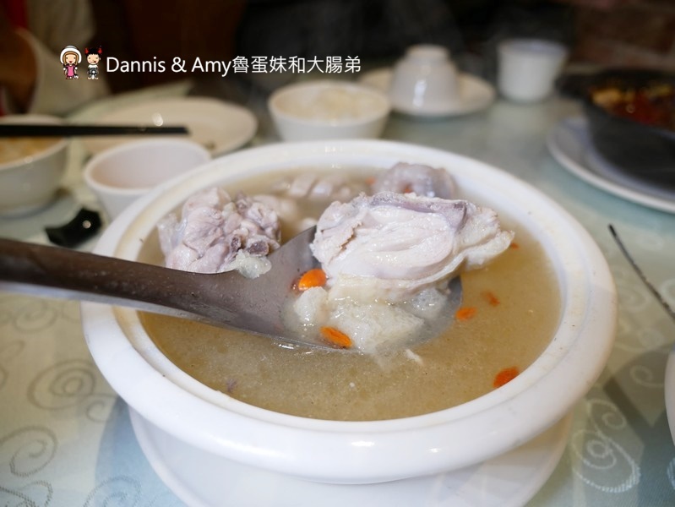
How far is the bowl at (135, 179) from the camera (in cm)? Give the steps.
Endpoints: (102, 207), (201, 146)
Actual size ≈ 9.2 cm
Apparent size = √((201 - 102)² + (207 - 146)²) = 116 px
Focal length ≈ 470 px
Distance from the camera = focal length · actual size / apparent size = 470 · 9.2 / 116 = 37.3 cm
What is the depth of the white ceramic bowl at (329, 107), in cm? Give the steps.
Endpoints: (269, 112), (390, 107)
Actual size ≈ 11.9 cm
Apparent size = √((390 - 269)² + (112 - 107)²) = 121 px
Distance from the camera = focal length · actual size / apparent size = 470 · 11.9 / 121 = 46.2 cm
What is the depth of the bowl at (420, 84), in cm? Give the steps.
Endpoints: (388, 92), (460, 92)
Actual size ≈ 8.9 cm
Apparent size = 460 - 388 = 72 px
Distance from the camera = focal length · actual size / apparent size = 470 · 8.9 / 72 = 58.1 cm
